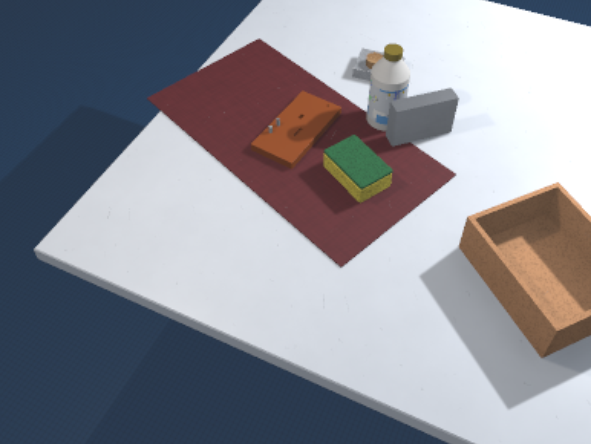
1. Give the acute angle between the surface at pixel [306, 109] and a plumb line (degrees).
89 degrees
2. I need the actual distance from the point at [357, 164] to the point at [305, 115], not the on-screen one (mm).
160 mm
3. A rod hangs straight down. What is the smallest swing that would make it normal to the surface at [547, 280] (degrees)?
0 degrees
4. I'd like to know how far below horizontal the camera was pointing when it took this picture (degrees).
52 degrees
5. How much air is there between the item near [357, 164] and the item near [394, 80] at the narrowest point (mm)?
67 mm
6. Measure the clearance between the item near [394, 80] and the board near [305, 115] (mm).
45 mm
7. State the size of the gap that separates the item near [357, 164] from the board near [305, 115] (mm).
39 mm
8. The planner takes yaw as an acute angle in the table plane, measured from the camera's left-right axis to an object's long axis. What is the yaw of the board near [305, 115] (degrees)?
57 degrees
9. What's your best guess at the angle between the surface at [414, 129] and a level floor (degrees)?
90 degrees
